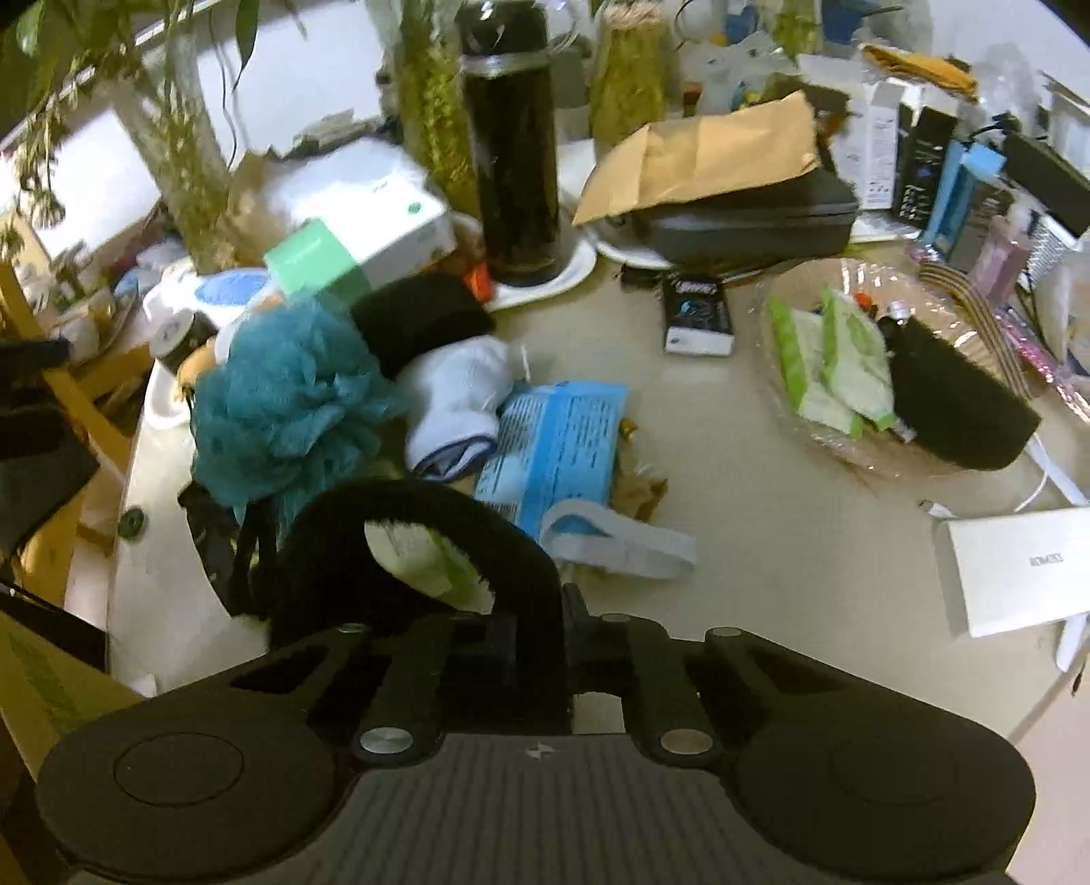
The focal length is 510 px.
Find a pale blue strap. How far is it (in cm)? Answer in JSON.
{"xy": [614, 545], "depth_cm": 23.9}
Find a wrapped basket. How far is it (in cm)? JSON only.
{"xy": [909, 457], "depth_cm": 26.7}
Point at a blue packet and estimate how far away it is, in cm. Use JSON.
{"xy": [552, 450], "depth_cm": 27.9}
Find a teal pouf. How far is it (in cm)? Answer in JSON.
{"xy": [287, 409], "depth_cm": 21.3}
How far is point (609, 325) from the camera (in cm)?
36.3
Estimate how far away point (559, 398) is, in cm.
30.0
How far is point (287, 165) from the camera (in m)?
0.425
